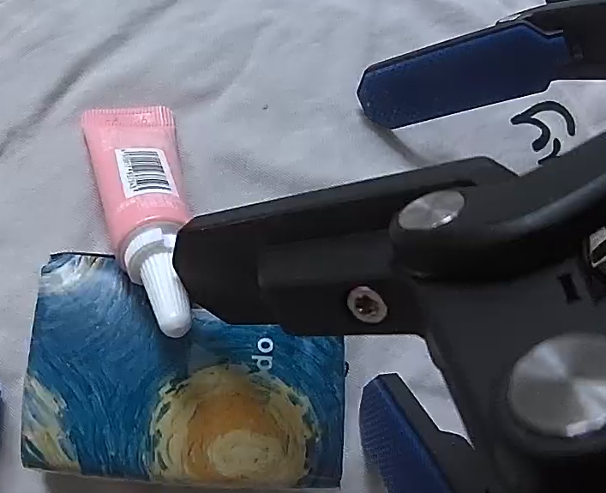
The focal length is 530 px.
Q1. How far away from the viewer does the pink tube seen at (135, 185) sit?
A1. ~4.3 in

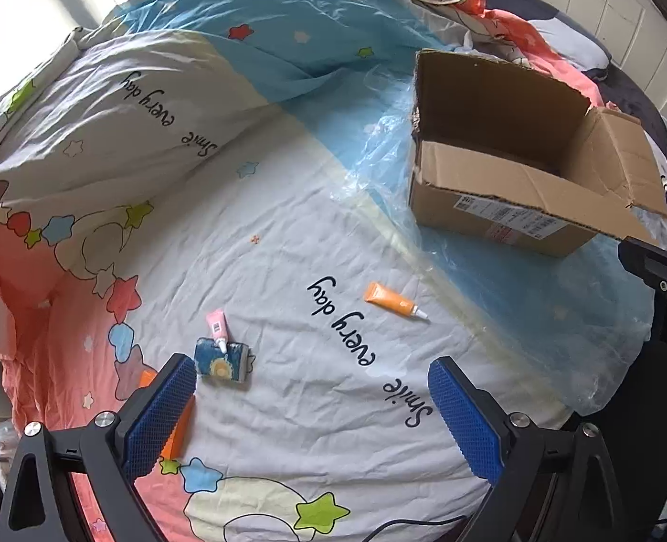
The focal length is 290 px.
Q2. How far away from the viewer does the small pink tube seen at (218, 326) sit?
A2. ~13.0 in

